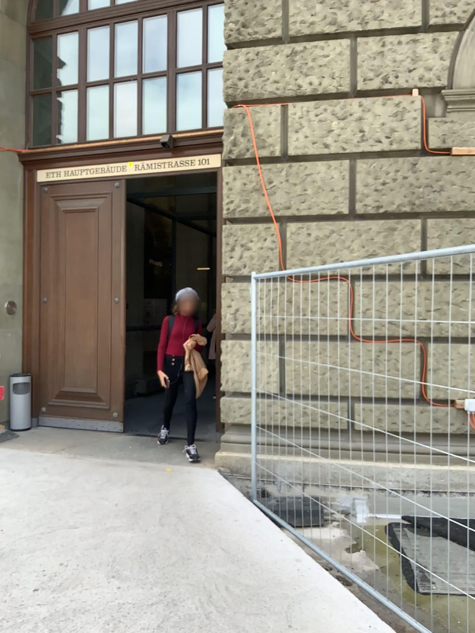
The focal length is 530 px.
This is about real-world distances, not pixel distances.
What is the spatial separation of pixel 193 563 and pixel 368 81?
391cm

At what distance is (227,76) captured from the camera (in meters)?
4.66

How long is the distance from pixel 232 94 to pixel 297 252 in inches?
59.3

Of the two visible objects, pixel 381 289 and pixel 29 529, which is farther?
pixel 381 289

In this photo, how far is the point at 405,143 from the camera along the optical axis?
4367 millimetres

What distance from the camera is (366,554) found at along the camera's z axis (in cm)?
365

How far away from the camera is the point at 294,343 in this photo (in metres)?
4.51

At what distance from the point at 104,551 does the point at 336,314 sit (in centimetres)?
249

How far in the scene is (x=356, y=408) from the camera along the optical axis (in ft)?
14.5

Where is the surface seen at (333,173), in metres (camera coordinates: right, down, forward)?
(0.80, -1.19, 4.46)

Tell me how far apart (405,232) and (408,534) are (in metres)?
2.33

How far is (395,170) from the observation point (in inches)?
172

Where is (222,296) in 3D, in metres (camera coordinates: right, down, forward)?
(-0.14, -0.16, 4.66)

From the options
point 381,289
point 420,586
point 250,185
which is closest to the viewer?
point 420,586

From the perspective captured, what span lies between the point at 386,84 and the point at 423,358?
230 centimetres

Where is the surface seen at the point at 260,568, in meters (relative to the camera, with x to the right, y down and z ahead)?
(0.12, 1.43, 2.98)

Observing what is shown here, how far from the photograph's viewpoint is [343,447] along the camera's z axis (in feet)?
14.5

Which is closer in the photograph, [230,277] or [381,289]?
[381,289]

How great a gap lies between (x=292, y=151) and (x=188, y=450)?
9.35ft

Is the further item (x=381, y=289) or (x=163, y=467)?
(x=163, y=467)

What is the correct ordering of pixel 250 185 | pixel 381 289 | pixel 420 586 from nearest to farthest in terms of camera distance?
1. pixel 420 586
2. pixel 381 289
3. pixel 250 185

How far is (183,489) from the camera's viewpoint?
4.09m

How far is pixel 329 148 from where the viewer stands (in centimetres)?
447
